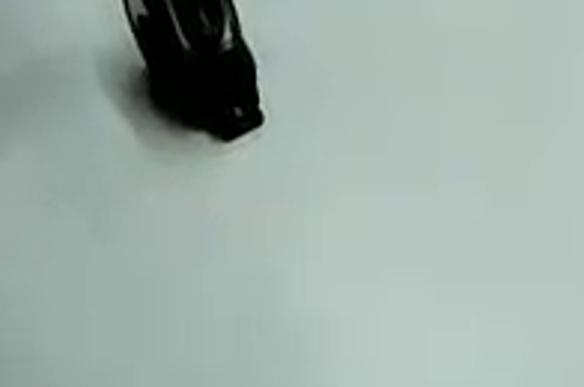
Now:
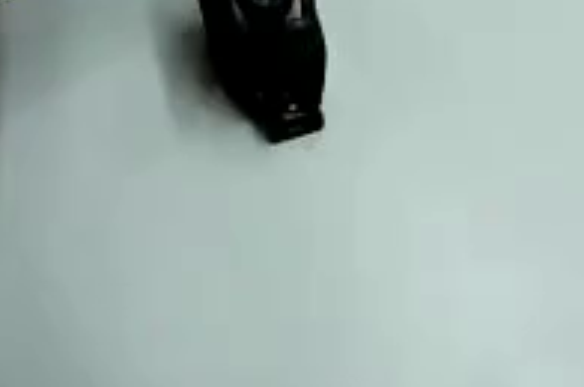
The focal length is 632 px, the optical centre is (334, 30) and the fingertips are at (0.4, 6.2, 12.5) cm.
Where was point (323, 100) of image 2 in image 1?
[260, 101]
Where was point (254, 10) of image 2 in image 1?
[198, 38]
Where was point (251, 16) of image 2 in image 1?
[195, 43]
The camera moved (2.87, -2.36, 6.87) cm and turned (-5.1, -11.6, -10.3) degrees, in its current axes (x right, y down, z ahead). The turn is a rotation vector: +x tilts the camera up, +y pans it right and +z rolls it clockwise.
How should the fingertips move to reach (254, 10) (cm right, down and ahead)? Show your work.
In image 1: (198, 38)
Lens distortion: small
With the camera's turn undone = (198, 38) rotated by (5.1, 11.6, 10.3) degrees = (333, -30)
Disparity in x = 333 − 254 = 79 px
Pixels from centre = 333 − 334 = -1 px
Depth = (focal length × move right − pixels from centre × move ahead) / disparity = (632 × 2.87 − (-1) × 6.87) / 79 = (1813.84 − (-6.87)) / 79 = 1820.71 / 79 = 23.0 cm
Right of the camera = (x − centre x) × depth / focal length = (254 − 334) × 23.0 / 632 = -2.9 cm
Down from the camera = (y − centre y) × depth / focal length = (10 − 30) × 23.0 / 632 = -0.7 cm
Offset = (right, down, depth) − fingertips = (-2.9, -0.7, 23.0) − (0.4, 6.2, 12.5) = (-3.3, -6.9, 10.5) cm
Between the fingers? no
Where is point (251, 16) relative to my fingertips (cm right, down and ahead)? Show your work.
In image 1: (195, 43)
Lens distortion: small
With the camera's turn undone = (195, 43) rotated by (5.1, 11.6, 10.3) degrees = (329, -26)
Disparity in x = 329 − 251 = 78 px
Pixels from centre = 329 − 334 = -5 px
Depth = (focal length × move right − pixels from centre × move ahead) / disparity = (632 × 2.87 − (-5) × 6.87) / 78 = (1813.84 − (-34.35)) / 78 = 1848.19 / 78 = 23.7 cm
Right of the camera = (x − centre x) × depth / focal length = (251 − 334) × 23.7 / 632 = -3.1 cm
Down from the camera = (y − centre y) × depth / focal length = (16 − 30) × 23.7 / 632 = -0.5 cm
Offset = (right, down, depth) − fingertips = (-3.1, -0.5, 23.7) − (0.4, 6.2, 12.5) = (-3.5, -6.7, 11.2) cm
Between the fingers? no
